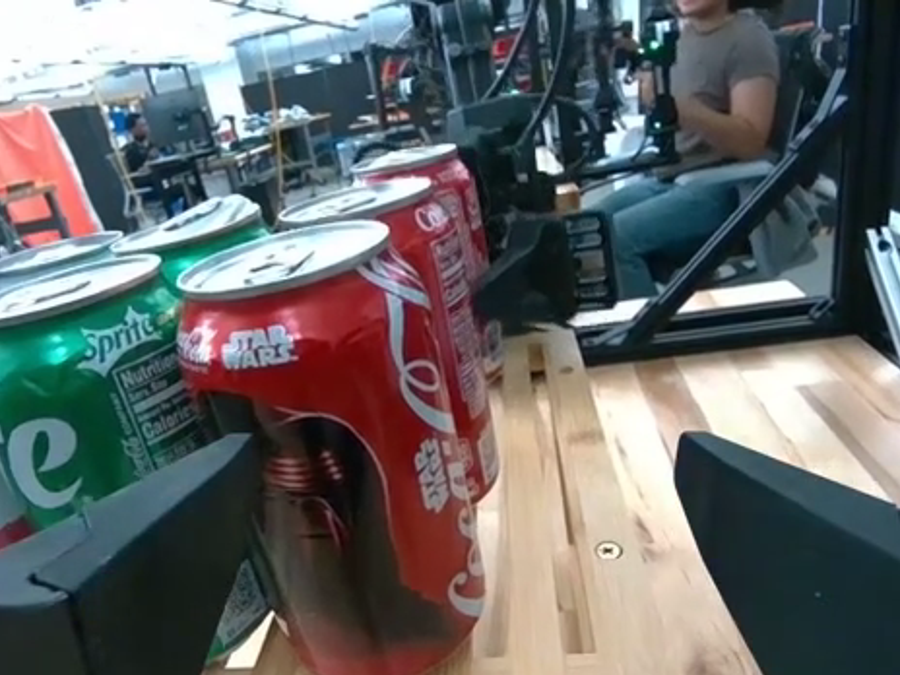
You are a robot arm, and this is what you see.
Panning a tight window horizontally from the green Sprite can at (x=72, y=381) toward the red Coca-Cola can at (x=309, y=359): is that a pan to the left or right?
Right.
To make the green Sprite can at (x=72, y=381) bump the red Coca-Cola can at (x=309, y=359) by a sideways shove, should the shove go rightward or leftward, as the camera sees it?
Rightward.
